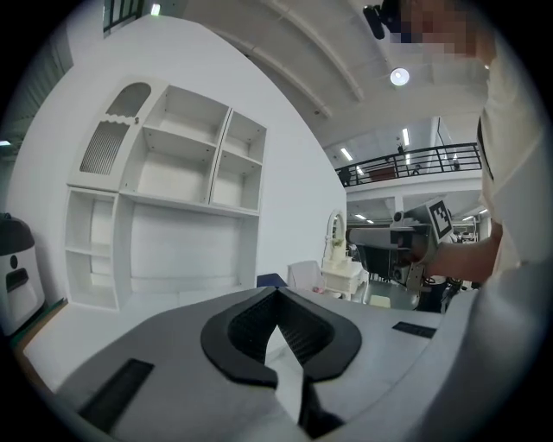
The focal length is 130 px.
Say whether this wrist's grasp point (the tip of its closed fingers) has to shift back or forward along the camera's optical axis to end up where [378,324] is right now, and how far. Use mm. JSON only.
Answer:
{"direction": "back", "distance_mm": 67}

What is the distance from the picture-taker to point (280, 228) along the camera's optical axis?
1222 millimetres

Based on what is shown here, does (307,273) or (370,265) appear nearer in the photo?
(370,265)

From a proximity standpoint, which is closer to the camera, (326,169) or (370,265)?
(370,265)

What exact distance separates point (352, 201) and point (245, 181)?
435.9 cm

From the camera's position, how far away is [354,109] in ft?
11.26

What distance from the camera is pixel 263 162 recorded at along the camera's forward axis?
803mm

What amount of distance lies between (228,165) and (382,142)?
5.56 meters

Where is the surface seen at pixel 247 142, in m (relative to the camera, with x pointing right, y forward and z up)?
(-0.245, 0.985, 0.660)

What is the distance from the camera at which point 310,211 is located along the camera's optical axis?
1557 mm

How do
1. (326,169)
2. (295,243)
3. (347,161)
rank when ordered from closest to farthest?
(295,243) < (326,169) < (347,161)

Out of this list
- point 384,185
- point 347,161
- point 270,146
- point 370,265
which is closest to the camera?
point 370,265

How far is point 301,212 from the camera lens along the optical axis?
4.702 feet

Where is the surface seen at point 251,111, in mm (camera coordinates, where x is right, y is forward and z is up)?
(-250, 1036, 1057)

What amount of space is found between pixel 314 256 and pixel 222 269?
115.7 cm

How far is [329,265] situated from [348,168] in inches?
168.29

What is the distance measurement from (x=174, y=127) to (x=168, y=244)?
78.8cm

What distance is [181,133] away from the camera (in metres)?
0.68

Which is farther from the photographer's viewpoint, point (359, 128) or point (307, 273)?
point (359, 128)

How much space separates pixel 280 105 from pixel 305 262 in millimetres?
1957

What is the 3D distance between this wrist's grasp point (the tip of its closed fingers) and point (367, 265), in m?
0.18

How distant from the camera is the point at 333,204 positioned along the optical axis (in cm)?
199.1

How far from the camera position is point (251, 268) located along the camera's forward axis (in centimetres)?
78.4

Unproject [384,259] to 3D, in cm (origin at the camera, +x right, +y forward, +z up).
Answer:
(18.6, 18.0, -6.8)

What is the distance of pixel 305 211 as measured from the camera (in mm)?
1485

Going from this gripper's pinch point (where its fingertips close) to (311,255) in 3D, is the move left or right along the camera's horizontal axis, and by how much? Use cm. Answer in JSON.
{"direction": "right", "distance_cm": 42.3}

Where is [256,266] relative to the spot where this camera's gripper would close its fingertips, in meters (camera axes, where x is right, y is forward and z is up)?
(-0.131, 0.641, -0.226)
